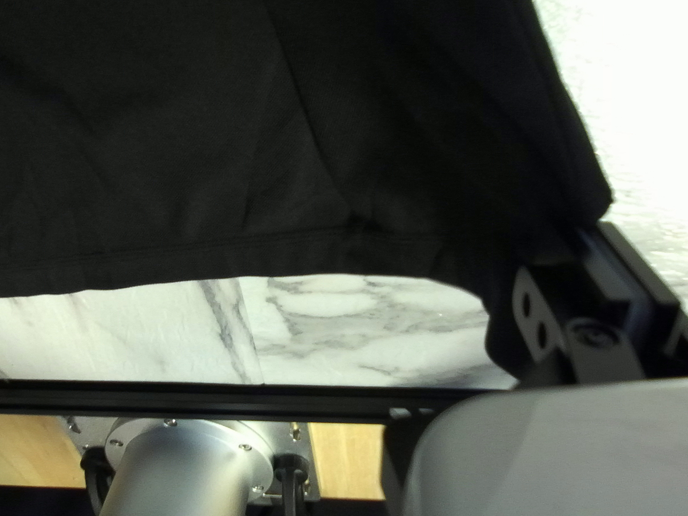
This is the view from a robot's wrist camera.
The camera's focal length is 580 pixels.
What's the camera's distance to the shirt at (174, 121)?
25.0 cm
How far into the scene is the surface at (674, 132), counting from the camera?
24.4 cm
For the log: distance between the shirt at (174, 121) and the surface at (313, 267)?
9.5 cm
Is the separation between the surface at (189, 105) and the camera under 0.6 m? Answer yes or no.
Yes
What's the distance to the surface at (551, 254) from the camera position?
14.3 cm
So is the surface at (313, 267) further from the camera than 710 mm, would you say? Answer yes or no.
No
